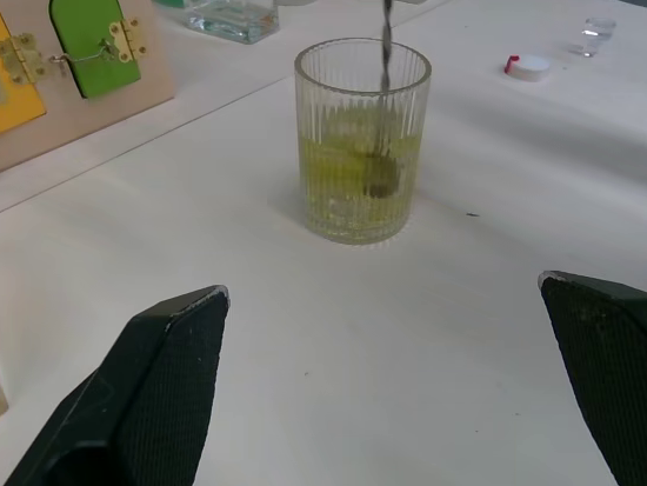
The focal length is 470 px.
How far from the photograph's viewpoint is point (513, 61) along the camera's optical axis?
16.51 inches

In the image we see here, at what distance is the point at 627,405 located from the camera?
0.069m

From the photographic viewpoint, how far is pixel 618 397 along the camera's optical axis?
72mm

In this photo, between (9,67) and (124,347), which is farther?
(9,67)

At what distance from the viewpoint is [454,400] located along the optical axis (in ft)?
0.643

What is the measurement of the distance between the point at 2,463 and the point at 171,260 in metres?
0.117

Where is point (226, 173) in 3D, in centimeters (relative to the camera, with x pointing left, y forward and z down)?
(6.6, 32.2, -4.7)

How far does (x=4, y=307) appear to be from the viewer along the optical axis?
0.242 m

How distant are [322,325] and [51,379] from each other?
12.5 cm

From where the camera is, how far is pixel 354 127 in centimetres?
22.7

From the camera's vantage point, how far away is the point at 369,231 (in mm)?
267

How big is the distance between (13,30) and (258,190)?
0.173 metres

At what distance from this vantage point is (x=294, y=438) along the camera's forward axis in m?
0.186

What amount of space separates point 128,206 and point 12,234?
67 mm

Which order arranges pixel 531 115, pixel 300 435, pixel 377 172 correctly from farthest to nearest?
1. pixel 531 115
2. pixel 377 172
3. pixel 300 435

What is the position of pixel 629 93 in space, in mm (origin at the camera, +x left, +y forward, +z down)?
(-272, 400, -133)

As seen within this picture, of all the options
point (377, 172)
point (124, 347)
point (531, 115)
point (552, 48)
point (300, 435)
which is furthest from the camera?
point (552, 48)

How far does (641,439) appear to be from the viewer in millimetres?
66

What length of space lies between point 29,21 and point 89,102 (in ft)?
0.203

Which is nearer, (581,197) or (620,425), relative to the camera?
(620,425)

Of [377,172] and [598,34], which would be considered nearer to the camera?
[377,172]

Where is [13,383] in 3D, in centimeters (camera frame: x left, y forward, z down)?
(13.9, 21.1, 6.3)

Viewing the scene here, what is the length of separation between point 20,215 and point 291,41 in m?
0.308
